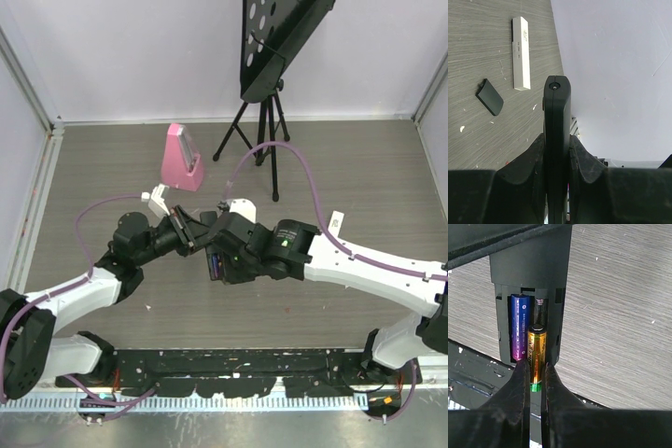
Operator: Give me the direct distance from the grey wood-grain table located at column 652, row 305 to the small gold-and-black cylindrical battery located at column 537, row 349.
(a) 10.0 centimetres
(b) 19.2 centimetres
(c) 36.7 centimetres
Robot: b
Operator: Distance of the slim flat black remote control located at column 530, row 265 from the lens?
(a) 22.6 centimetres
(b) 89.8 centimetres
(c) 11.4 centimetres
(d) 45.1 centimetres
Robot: c
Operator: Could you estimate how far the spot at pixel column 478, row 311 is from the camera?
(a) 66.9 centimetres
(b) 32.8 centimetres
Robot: b
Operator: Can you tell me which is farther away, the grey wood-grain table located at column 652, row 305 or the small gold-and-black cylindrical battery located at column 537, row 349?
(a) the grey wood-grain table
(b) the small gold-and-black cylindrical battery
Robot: a
